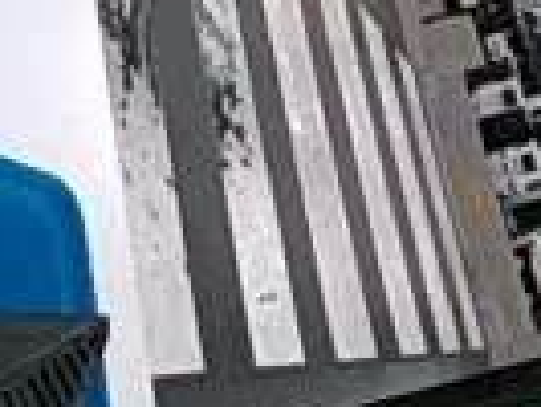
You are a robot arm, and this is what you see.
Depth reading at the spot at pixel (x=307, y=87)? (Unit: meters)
3.94
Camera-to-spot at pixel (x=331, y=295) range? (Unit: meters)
3.47
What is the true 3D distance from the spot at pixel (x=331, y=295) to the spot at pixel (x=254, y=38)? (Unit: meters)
1.03
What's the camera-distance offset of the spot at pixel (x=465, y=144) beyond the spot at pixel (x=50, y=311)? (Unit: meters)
6.98
